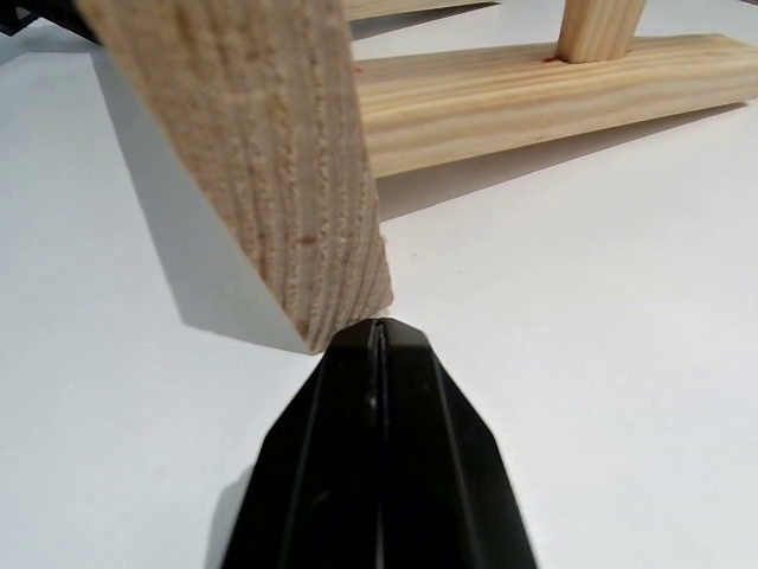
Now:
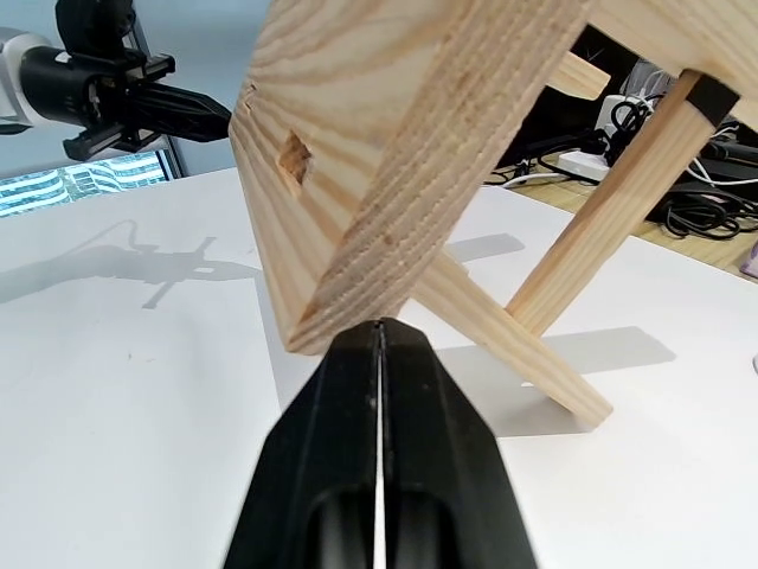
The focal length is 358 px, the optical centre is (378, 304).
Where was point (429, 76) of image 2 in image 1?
moved
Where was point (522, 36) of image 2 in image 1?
moved
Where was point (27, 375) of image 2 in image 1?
out of view
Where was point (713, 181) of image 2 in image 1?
out of view
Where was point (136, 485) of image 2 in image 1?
out of view
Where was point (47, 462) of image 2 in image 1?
out of view
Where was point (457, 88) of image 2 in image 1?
moved
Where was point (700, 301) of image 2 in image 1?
out of view
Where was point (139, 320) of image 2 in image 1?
out of view
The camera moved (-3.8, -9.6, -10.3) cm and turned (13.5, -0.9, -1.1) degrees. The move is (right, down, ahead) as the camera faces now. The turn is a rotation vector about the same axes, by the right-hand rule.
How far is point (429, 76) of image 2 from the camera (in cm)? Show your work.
Same point in image 1: it moved, so can't triangulate
Depth by eye ≈ 7.8 cm
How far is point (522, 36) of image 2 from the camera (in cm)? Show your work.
Same point in image 1: it moved, so can't triangulate
Depth by eye ≈ 7.9 cm
